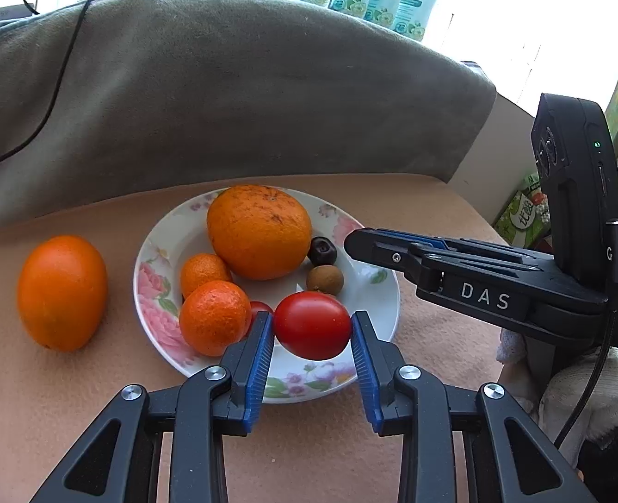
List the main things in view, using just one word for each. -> plate, tomato, oranges, gripper, cable
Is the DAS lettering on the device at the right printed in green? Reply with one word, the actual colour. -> White
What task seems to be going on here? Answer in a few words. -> moving a red tomato with a gripper
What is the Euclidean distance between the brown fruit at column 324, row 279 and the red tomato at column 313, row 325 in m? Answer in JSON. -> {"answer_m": 0.087}
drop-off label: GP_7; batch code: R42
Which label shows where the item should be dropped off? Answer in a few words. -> GP_7
